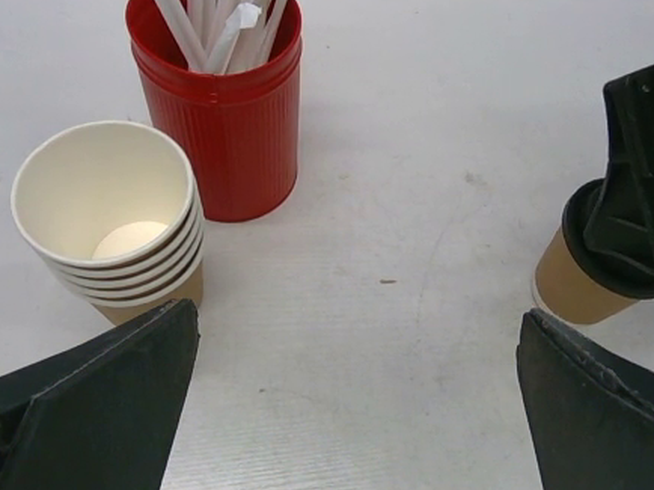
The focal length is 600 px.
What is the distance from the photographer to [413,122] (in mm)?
536

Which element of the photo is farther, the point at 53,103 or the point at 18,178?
the point at 53,103

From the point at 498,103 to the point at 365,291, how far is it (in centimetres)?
24.2

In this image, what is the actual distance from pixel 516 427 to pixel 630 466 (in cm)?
34.7

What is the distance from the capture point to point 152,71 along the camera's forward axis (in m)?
0.354

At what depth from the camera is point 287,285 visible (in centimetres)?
44.6

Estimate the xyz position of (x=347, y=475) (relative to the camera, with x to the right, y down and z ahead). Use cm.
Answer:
(1.4, 14.9, 38.0)

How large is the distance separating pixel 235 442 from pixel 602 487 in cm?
32.7

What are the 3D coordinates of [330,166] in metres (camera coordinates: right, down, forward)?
(0.004, -0.066, 0.505)

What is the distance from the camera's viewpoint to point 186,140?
392mm

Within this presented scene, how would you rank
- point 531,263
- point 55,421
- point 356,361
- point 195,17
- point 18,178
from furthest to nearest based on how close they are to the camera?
1. point 531,263
2. point 356,361
3. point 195,17
4. point 18,178
5. point 55,421

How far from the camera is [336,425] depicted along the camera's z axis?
1.299 ft

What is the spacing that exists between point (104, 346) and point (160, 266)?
20.9 centimetres

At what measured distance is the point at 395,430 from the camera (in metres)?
0.396

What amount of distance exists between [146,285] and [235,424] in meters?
0.124

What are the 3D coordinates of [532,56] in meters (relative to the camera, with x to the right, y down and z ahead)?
(0.211, -0.193, 0.592)

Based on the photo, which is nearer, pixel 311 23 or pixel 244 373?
pixel 244 373

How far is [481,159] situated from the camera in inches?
20.45

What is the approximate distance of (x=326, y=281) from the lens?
1.477 ft

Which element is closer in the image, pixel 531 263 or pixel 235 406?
pixel 235 406

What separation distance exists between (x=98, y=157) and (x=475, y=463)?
0.991ft

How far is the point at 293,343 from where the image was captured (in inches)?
16.67

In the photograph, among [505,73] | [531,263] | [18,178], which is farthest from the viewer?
[505,73]
